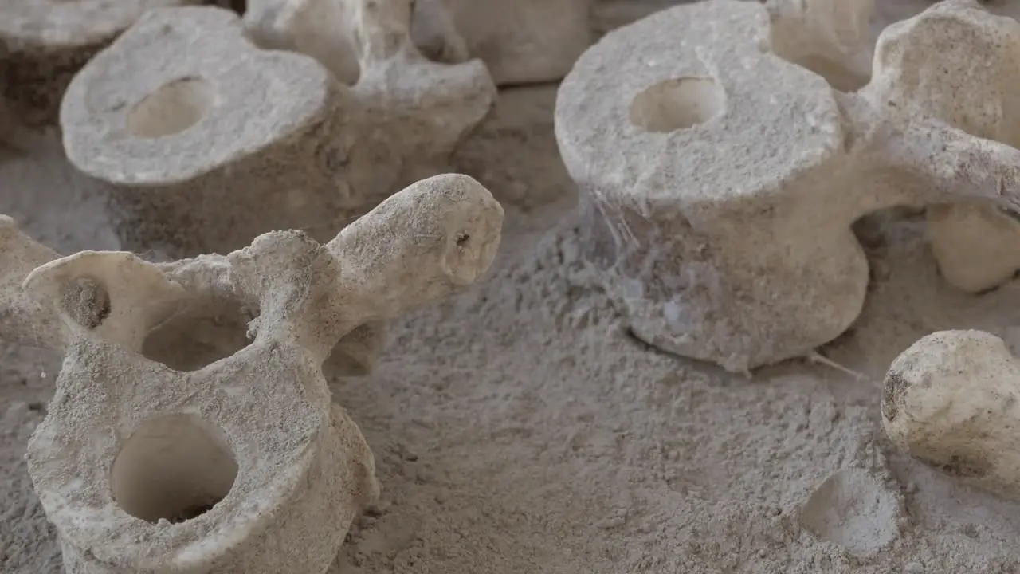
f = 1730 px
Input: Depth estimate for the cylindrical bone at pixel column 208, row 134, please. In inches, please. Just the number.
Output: 23.6
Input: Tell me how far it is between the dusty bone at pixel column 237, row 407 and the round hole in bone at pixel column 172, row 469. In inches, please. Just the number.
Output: 1.4
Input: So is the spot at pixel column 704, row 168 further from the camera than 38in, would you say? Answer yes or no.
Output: no
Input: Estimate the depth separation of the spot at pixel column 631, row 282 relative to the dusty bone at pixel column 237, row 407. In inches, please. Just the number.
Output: 4.5
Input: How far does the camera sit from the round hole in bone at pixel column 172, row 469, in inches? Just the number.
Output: 19.7
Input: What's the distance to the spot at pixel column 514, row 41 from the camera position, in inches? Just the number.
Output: 27.7
